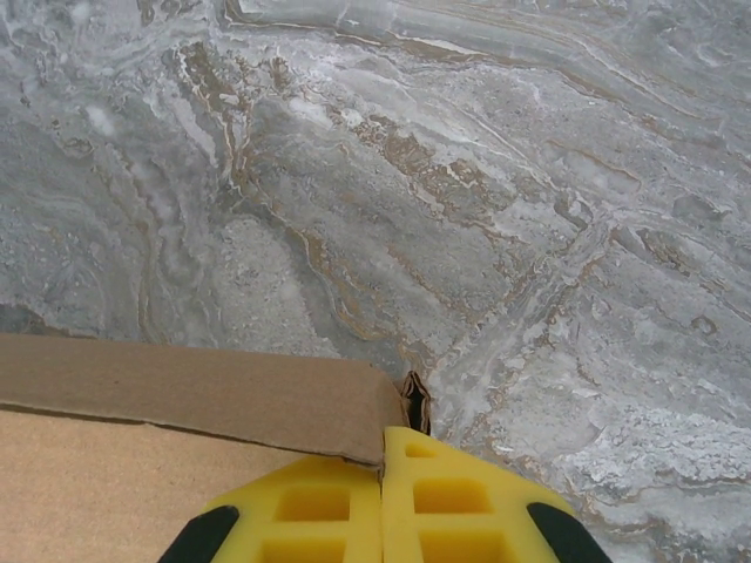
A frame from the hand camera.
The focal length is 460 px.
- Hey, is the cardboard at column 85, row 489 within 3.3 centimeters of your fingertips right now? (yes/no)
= No.
